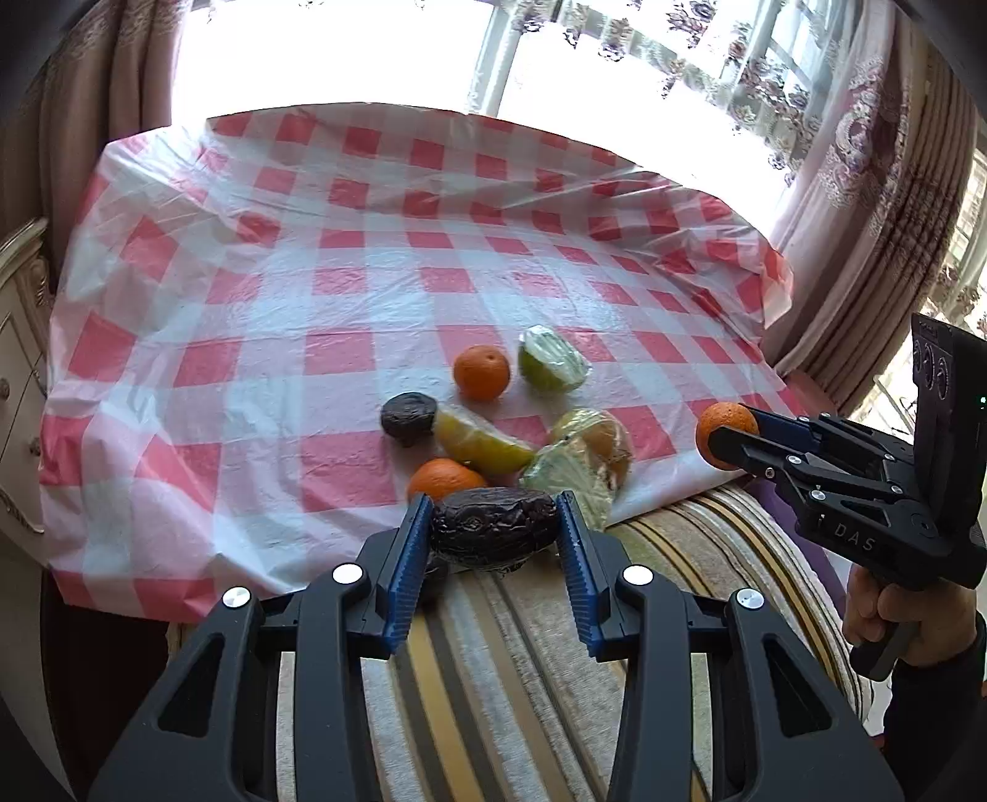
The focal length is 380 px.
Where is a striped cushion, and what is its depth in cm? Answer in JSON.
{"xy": [491, 706], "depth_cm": 12.3}
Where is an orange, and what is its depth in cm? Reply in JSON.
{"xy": [481, 371], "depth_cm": 25.9}
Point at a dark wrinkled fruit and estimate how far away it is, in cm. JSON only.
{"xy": [485, 527], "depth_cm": 10.3}
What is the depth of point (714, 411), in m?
0.182
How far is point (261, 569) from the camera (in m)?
0.154
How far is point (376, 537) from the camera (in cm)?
9.4
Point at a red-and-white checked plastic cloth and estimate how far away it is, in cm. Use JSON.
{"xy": [269, 274], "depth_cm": 32.9}
